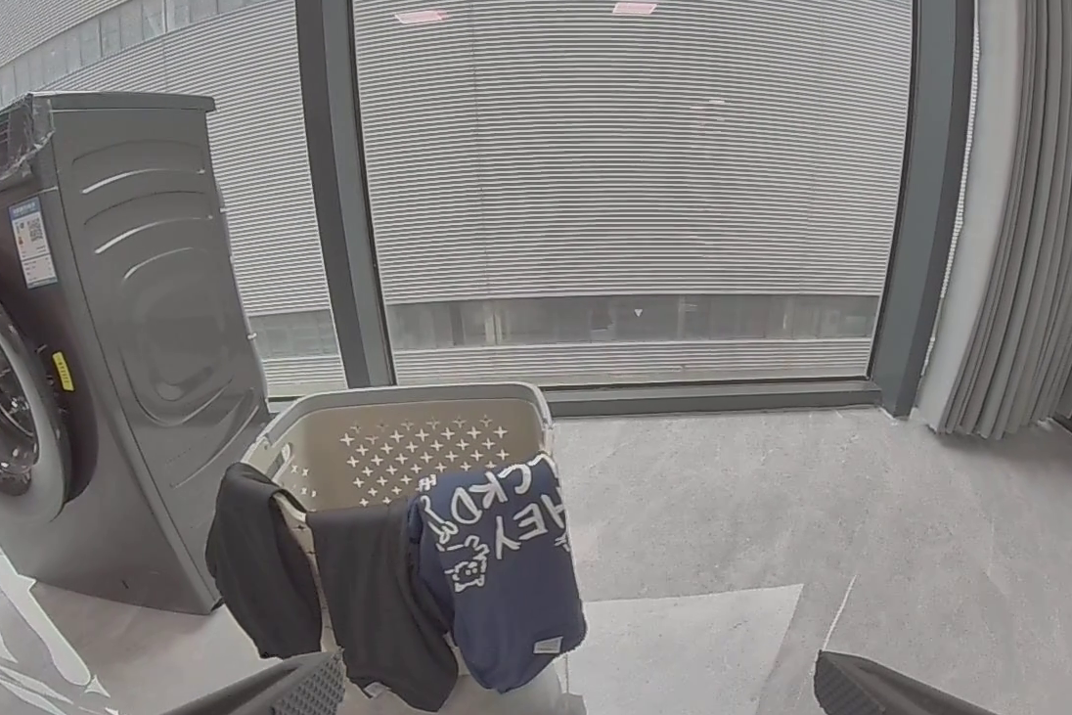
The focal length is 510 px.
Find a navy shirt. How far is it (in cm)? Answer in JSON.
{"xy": [496, 541], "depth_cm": 50.1}
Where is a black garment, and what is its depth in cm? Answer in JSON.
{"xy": [391, 640], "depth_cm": 53.4}
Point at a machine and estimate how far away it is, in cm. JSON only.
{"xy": [111, 306], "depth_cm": 54.5}
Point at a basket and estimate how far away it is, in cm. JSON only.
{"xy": [365, 447], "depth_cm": 75.8}
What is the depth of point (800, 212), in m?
1.22
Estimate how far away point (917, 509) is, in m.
0.96
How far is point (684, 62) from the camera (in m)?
1.05
